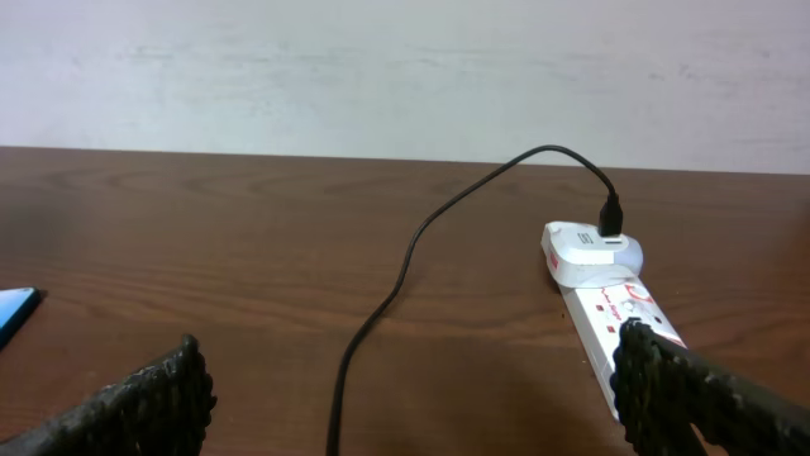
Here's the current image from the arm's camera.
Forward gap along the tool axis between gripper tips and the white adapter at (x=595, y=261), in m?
0.207m in the pointing direction.
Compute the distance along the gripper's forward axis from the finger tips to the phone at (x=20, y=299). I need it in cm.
20.7cm.
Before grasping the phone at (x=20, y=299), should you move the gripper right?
nope
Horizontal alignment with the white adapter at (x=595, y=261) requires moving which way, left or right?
right
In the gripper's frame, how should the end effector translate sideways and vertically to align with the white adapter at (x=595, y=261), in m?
It's 0.150m right and 0.086m down.
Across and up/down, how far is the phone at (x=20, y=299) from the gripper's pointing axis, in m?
Go 0.317m left and 0.124m down.
